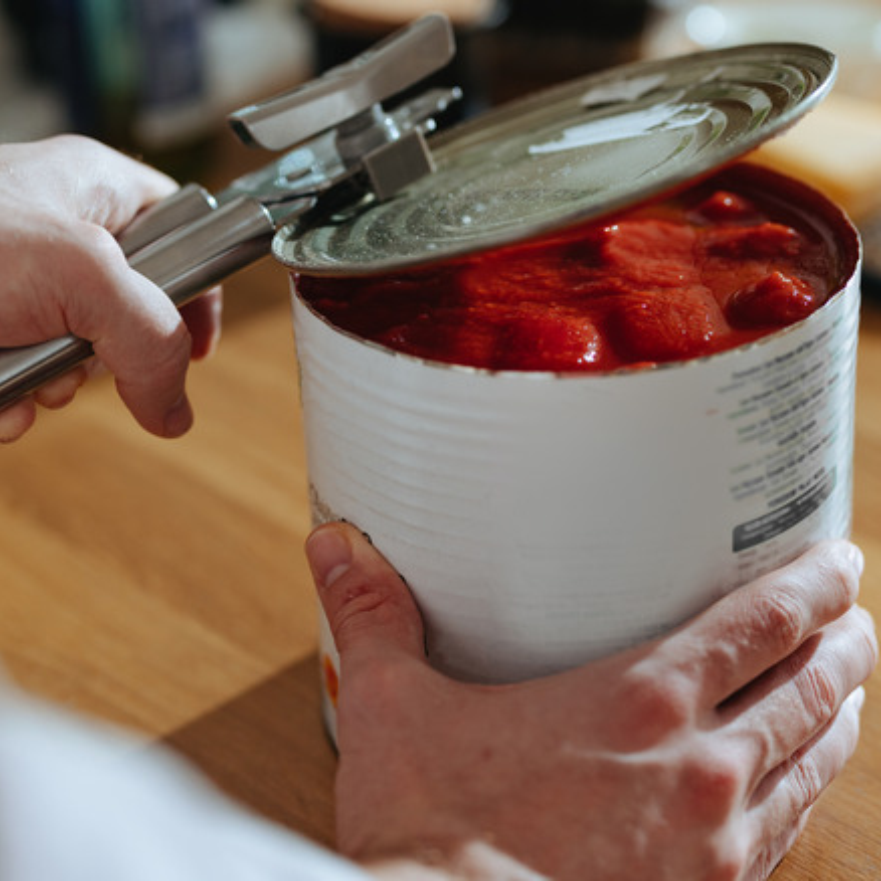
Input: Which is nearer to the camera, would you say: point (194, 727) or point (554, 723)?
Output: Point (554, 723) is nearer the lens.
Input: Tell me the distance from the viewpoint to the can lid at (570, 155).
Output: Close to 22.1 inches.
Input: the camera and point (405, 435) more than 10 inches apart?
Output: Yes.
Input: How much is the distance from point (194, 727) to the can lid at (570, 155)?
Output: It comes to 7.9 inches.
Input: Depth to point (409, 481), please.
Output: Its depth is about 20.5 inches.
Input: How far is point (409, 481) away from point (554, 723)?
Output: About 2.7 inches.
